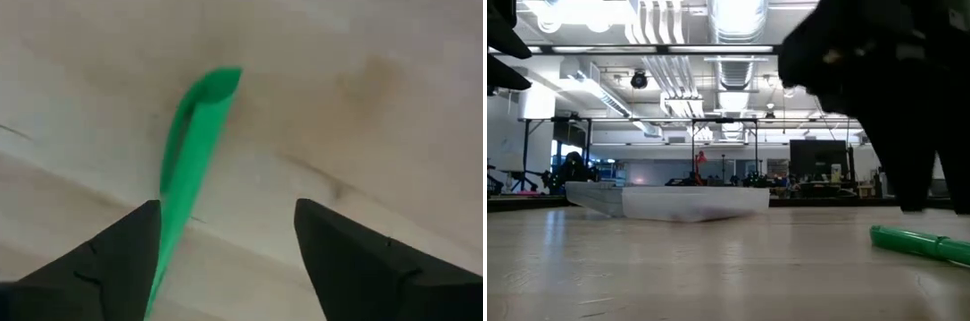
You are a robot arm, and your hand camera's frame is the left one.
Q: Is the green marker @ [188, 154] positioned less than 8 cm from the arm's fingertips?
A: yes
